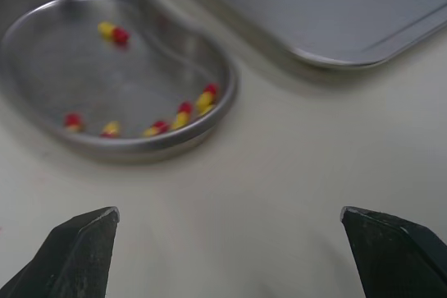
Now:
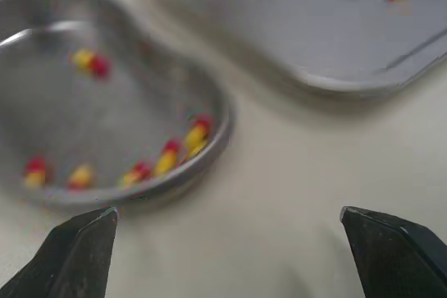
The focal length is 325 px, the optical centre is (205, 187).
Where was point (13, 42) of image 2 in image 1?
[45, 9]
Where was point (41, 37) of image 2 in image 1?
[69, 6]
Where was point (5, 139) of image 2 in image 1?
[44, 95]
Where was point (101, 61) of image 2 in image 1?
[122, 32]
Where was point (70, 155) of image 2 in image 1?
[99, 111]
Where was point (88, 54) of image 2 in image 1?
[111, 26]
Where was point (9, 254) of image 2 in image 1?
[54, 186]
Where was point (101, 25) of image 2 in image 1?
out of view
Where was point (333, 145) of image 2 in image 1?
[319, 113]
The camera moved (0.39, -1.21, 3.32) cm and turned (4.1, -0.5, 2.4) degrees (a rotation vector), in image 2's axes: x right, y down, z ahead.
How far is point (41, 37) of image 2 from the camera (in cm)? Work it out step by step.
Same point in image 1: (69, 6)
Lens distortion: small
With the camera's turn undone = (69, 6) rotated by (-4.1, 0.5, -2.4) degrees = (70, 41)
Parallax in x = 70 − 41 = 29 px
Pixels from centre = 70 − 205 = -135 px
Depth = (focal length × move right − pixels from centre × move ahead) ÷ parallax = (325 × 0.39 − (-135) × 3.32) ÷ 29 = (126.75 − (-448.2)) ÷ 29 = 574.95 ÷ 29 = 19.8 cm
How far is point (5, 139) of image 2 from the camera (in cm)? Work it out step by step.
Same point in image 1: (44, 95)
Lens distortion: small
With the camera's turn undone = (44, 95) rotated by (-4.1, 0.5, -2.4) degrees = (47, 127)
Parallax in x = 47 − 5 = 42 px
Pixels from centre = 47 − 205 = -158 px
Depth = (focal length × move right − pixels from centre × move ahead) ÷ parallax = (325 × 0.39 − (-158) × 3.32) ÷ 42 = (126.75 − (-524.56)) ÷ 42 = 651.31 ÷ 42 = 15.5 cm
